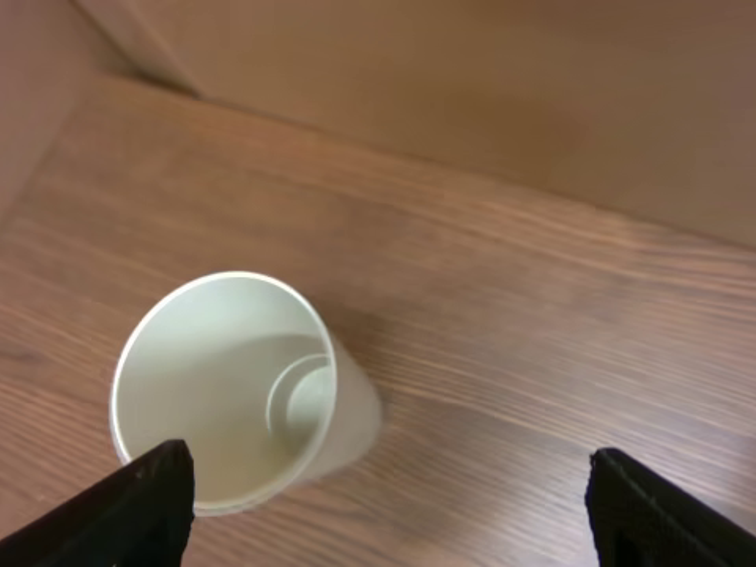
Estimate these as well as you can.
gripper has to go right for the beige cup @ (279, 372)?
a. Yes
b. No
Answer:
b
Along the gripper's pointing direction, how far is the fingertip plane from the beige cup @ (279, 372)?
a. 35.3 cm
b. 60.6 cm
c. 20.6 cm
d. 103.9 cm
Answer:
c
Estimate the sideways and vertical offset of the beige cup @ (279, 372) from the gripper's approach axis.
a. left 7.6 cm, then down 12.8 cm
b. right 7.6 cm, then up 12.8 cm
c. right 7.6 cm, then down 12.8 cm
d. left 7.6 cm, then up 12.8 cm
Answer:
a
